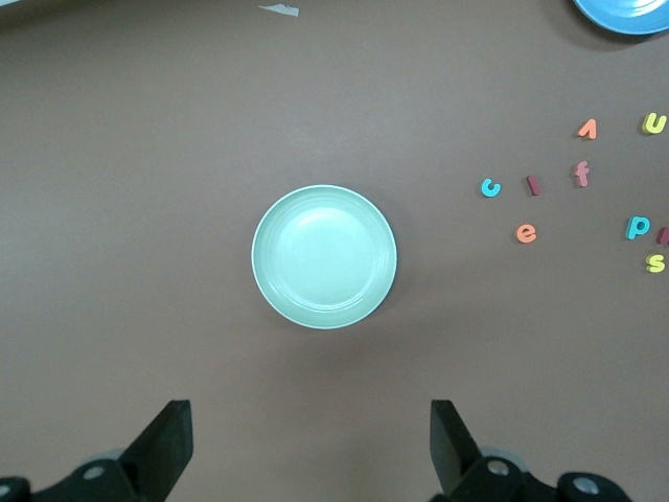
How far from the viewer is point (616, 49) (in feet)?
1.719

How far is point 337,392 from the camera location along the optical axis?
599 mm

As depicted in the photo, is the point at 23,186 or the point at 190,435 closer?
the point at 190,435

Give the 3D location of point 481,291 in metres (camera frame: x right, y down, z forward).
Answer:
(0.203, 0.050, 0.571)

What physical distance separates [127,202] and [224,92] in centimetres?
20.9

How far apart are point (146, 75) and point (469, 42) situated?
17.30 inches

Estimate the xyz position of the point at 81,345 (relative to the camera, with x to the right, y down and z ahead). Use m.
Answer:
(-0.388, 0.136, 0.607)

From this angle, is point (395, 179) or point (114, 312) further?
point (114, 312)

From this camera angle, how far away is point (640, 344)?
0.571 m

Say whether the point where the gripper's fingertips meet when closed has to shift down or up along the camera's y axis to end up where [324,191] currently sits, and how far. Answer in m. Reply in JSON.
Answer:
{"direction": "up", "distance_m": 0.148}

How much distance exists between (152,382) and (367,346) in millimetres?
330

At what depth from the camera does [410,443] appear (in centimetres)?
60.5

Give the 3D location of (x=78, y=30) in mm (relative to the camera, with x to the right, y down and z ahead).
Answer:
(-355, -308, 550)

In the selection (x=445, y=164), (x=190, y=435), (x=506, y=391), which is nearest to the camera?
(x=190, y=435)

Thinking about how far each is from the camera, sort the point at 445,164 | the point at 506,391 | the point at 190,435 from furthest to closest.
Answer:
the point at 506,391 > the point at 445,164 > the point at 190,435

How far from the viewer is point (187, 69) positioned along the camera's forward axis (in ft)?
1.806

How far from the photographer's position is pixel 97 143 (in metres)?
0.568

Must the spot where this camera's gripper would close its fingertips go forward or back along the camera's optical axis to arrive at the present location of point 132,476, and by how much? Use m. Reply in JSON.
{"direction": "back", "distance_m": 0.053}

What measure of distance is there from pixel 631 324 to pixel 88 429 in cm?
82.5

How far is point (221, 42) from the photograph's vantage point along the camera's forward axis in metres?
0.544

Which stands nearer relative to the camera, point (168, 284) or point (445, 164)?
point (445, 164)

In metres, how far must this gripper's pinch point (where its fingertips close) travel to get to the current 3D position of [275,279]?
0.413

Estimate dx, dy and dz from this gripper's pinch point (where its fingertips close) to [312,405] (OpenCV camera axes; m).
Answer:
(-0.028, 0.161, 0.439)

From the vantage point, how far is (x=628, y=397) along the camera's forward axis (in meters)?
0.581

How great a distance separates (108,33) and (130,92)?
0.082m

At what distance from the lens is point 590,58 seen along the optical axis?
1.727 ft

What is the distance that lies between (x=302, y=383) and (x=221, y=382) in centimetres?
12.3
